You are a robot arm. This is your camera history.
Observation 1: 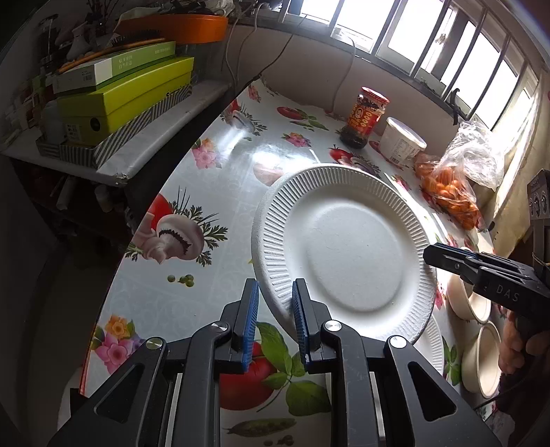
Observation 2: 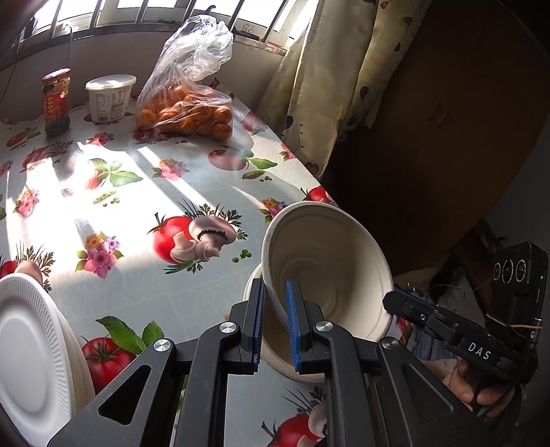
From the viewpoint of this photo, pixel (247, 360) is 6.4 centimetres away.
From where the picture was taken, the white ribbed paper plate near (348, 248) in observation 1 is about 16.5 centimetres away.
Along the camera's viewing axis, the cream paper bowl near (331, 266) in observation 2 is 20.4 centimetres out.
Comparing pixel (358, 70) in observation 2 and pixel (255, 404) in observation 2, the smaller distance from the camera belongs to pixel (255, 404) in observation 2.
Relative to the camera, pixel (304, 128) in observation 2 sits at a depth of 53.8 centimetres.
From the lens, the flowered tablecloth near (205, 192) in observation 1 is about 24.5 centimetres away.
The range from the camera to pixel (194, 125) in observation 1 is 41.5 centimetres.
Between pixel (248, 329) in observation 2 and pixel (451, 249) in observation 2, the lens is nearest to pixel (248, 329) in observation 2.
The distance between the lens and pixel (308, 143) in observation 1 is 38.4 centimetres.
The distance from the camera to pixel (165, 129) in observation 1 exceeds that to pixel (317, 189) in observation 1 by 14.0 centimetres.
